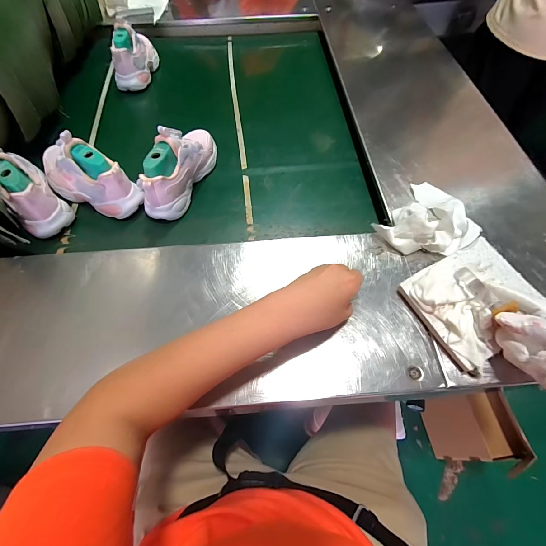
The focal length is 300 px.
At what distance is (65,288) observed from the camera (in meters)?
0.431

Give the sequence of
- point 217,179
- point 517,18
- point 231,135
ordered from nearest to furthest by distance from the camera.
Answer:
point 217,179
point 231,135
point 517,18

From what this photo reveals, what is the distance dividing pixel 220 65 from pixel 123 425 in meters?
0.923

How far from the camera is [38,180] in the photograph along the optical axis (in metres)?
0.472

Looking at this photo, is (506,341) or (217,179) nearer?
(506,341)

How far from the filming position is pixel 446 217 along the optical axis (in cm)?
41.9

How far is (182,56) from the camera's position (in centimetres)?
81.2

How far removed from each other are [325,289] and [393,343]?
136 millimetres

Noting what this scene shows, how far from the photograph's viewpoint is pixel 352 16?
0.974 meters

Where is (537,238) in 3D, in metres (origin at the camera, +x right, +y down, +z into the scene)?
(0.406, -0.052, 0.454)

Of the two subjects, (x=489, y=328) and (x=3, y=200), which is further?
(x=3, y=200)

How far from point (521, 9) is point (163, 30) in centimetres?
94.0

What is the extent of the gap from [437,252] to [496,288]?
3.66 inches

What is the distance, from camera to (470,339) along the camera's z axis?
355 mm

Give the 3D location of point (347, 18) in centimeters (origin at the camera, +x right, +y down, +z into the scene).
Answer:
(25.0, -85.1, 98.7)

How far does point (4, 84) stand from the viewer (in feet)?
1.603

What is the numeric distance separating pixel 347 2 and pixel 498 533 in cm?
164.1

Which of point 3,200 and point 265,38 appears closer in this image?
point 3,200

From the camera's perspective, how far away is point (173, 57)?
80.1 centimetres

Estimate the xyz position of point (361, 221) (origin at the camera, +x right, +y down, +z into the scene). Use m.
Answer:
(0.154, -0.090, 0.512)

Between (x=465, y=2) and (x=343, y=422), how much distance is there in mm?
1477

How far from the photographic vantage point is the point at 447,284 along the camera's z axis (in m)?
0.378

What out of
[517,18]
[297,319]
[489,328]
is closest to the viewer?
[297,319]
